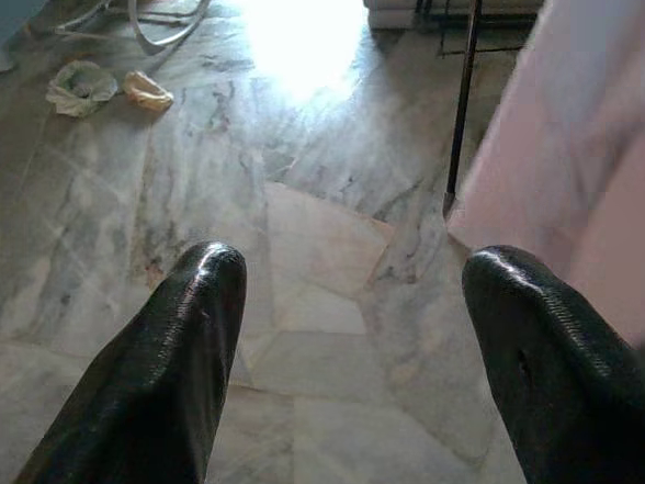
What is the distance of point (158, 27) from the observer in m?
1.401

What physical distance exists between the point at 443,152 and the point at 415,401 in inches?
22.54

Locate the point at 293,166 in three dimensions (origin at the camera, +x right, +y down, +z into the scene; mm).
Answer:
(-67, -173, 1016)

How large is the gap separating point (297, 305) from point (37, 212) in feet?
2.062

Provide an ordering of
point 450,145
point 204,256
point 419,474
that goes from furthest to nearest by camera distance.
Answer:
point 450,145
point 419,474
point 204,256

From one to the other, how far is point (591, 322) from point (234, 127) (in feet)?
3.646

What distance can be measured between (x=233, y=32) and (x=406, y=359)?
1.127m

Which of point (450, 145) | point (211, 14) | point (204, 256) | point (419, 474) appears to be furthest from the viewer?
point (211, 14)

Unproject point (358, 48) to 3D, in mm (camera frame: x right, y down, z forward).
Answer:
(103, -560, 1283)

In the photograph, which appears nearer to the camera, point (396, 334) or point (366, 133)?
point (396, 334)

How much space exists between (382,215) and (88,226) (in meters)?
0.621

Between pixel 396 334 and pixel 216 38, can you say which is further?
pixel 216 38

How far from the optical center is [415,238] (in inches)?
34.66

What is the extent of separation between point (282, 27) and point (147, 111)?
507mm

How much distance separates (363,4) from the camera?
142.5 centimetres

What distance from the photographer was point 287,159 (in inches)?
40.50

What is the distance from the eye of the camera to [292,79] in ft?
3.969

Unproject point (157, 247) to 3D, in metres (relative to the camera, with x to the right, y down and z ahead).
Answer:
(-0.334, 0.011, 0.900)

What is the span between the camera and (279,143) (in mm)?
1063

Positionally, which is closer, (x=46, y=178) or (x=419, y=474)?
(x=419, y=474)

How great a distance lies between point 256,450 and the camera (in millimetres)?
671

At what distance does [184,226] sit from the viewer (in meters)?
0.928

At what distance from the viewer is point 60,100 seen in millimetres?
1181
